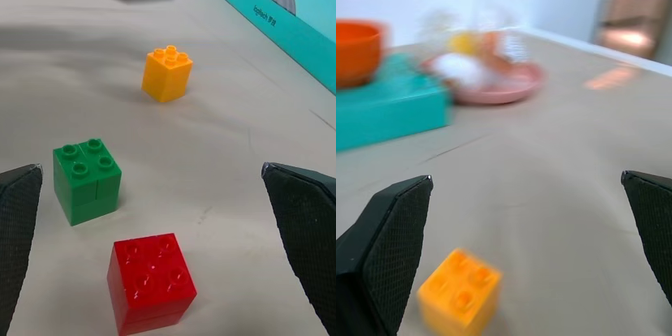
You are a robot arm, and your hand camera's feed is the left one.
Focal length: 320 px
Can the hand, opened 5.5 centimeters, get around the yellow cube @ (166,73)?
yes

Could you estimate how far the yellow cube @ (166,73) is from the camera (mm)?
It's 264 millimeters away.

